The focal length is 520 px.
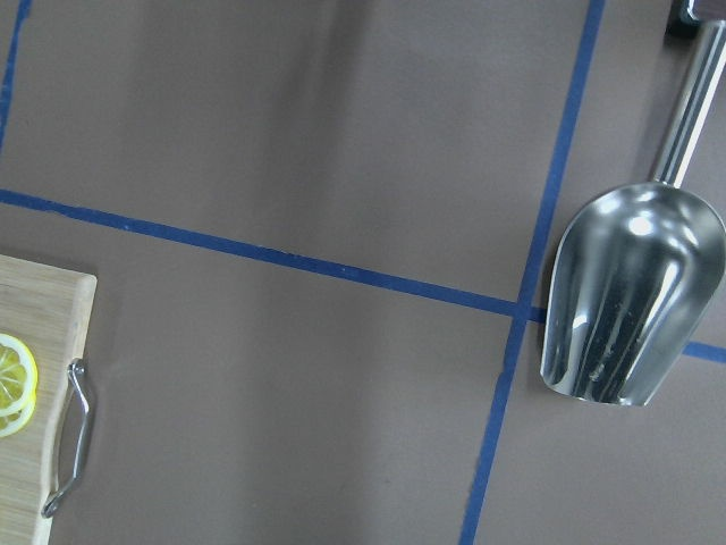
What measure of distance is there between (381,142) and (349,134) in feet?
0.076

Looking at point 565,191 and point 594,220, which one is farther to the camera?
point 565,191

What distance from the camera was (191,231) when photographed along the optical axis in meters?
0.378

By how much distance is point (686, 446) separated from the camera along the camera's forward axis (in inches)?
13.93

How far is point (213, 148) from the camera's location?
37.5cm

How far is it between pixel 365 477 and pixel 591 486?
15.6cm

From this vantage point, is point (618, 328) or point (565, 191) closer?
point (618, 328)

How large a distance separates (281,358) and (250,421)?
0.170ft

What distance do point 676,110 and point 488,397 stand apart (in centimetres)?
21.5

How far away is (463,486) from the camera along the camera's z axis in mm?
367

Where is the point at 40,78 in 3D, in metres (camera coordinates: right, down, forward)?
(-0.239, -0.141, 0.385)

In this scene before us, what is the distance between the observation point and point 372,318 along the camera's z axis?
0.369 meters

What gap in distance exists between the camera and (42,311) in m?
0.372

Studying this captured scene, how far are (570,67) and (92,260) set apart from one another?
1.192 ft

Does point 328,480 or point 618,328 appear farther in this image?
point 328,480

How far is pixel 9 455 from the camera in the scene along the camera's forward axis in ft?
1.232

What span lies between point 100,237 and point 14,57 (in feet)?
0.490

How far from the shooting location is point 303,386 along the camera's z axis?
37.4cm

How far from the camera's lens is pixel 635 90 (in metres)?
0.350

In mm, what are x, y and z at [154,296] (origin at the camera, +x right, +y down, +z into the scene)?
(-152, 19, 382)

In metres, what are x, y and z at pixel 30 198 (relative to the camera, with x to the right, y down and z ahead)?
(-0.248, -0.054, 0.388)
